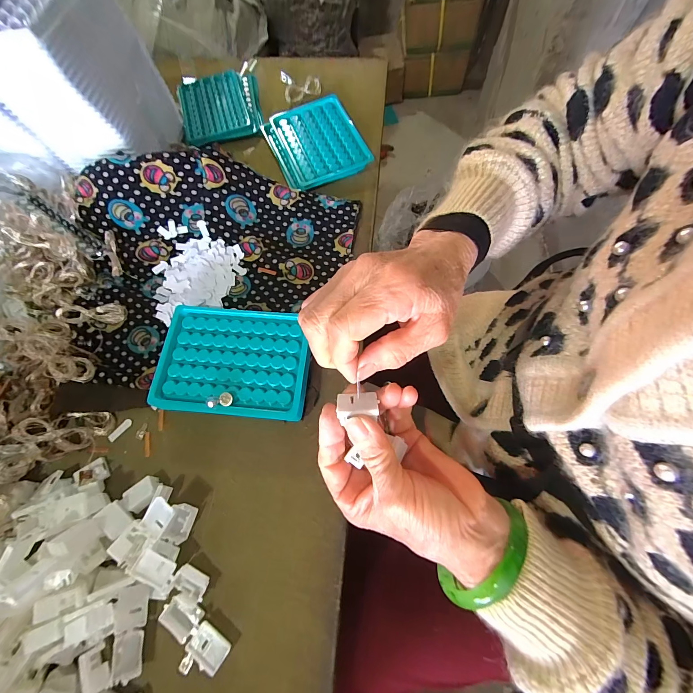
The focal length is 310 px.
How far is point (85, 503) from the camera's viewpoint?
24.1 centimetres

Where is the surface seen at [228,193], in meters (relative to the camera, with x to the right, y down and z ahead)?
(-0.127, -0.165, 0.338)

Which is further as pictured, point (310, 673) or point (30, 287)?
point (30, 287)

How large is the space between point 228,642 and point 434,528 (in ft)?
0.593

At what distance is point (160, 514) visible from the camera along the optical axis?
24.1 centimetres

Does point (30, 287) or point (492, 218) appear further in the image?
point (30, 287)

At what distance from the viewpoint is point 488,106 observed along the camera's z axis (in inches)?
52.40

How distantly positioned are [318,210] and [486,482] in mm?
324

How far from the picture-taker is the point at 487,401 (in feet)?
1.000

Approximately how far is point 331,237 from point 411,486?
26.7cm

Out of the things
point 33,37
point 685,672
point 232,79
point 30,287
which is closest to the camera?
point 685,672

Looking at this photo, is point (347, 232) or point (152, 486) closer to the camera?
point (152, 486)

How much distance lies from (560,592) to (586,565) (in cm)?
3.8

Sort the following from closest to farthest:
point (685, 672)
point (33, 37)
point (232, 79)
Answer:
1. point (685, 672)
2. point (33, 37)
3. point (232, 79)

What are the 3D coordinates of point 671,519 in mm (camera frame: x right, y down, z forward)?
(148, 79, 143)

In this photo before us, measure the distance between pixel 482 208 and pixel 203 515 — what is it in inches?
12.94

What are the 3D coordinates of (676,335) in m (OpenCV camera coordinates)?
(0.120, -0.004, 0.113)

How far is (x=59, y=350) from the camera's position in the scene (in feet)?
0.961

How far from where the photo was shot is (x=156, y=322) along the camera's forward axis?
31.8cm

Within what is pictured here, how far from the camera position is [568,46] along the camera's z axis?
2.829 ft

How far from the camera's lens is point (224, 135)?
1.337ft

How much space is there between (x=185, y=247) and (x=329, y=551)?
1.072 ft

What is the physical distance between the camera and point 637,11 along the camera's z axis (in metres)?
0.787
